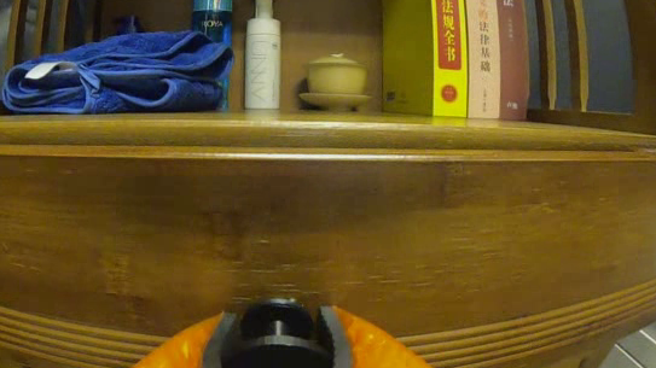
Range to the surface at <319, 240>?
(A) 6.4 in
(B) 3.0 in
(A) 6.4 in
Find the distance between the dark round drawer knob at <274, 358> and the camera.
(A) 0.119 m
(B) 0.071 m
(A) 0.119 m
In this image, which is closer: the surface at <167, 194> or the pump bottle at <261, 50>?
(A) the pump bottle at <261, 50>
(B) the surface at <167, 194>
(B) the surface at <167, 194>
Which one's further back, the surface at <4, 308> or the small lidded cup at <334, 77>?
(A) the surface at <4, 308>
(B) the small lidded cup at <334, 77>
(B) the small lidded cup at <334, 77>
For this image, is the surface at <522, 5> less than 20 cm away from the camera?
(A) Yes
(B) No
(B) No
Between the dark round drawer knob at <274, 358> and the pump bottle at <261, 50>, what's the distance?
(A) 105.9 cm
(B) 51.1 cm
(B) 51.1 cm
